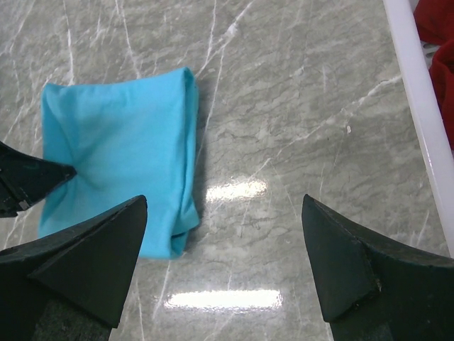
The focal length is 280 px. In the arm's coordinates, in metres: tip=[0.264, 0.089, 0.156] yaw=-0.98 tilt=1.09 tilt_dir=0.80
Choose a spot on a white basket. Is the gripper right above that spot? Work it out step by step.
White basket: at (413, 58)
Spot straight below the gripper: (282, 211)
Error right in the image ≈ 0.106 m
Error up in the image ≈ 0.088 m
Image right, in the arm's axes = (cos(yaw), sin(yaw)) = (cos(-0.98), sin(-0.98)) = (0.557, -0.830)
Image up, in the arm's axes = (-sin(yaw), cos(yaw)) = (0.830, 0.557)
Move = error right × image right + error up × image up = 0.106 × (0.557, -0.830) + 0.088 × (0.830, 0.557) = (0.132, -0.039) m
Target = tip + move = (0.264, 0.089) + (0.132, -0.039) = (0.396, 0.050) m
Distance to move = √(0.132² + (-0.039)²) = 0.138 m
Lined up (within 0.02 m)? 0.138 ≥ 0.02, so no
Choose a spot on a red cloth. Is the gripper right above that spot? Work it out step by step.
Red cloth: at (442, 69)
Spot straight below the gripper: (282, 211)
Error right in the image ≈ 0.135 m
Error up in the image ≈ 0.103 m
Image right, in the arm's axes = (cos(yaw), sin(yaw)) = (cos(-0.98), sin(-0.98)) = (0.557, -0.830)
Image up, in the arm's axes = (-sin(yaw), cos(yaw)) = (0.830, 0.557)
Move = error right × image right + error up × image up = 0.135 × (0.557, -0.830) + 0.103 × (0.830, 0.557) = (0.161, -0.055) m
Target = tip + move = (0.264, 0.089) + (0.161, -0.055) = (0.425, 0.034) m
Distance to move = √(0.161² + (-0.055)²) = 0.170 m
Lined up (within 0.02 m)? 0.170 ≥ 0.02, so no
